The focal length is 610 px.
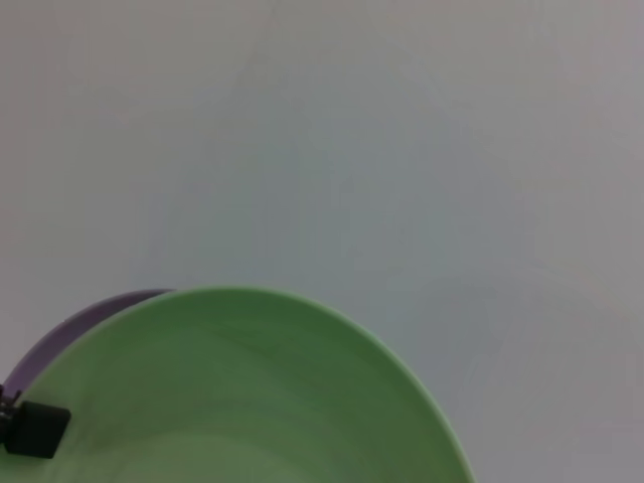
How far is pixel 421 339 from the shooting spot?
54.1 cm

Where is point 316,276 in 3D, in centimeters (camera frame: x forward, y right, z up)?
(56.9, -1.2, -3.1)

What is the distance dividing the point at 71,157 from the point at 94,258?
11.3cm

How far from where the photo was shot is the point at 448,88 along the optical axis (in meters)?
0.59

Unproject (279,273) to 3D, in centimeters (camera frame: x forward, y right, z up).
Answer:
(57.5, -4.7, -2.9)

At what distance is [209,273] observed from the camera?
0.59 m

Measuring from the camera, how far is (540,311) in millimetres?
527

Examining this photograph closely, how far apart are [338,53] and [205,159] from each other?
0.17 meters

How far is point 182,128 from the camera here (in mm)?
629

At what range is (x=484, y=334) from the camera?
0.53 meters

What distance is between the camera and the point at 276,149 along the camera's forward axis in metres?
0.61

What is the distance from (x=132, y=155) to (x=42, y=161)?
96 mm

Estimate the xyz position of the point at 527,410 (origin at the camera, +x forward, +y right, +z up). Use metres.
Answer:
(0.511, 0.166, -0.139)

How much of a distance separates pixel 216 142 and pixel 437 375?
31.4 centimetres

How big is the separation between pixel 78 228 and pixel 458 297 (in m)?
0.38

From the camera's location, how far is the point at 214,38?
644 millimetres

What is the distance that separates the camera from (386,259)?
0.56 metres

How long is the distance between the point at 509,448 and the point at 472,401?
0.05 m
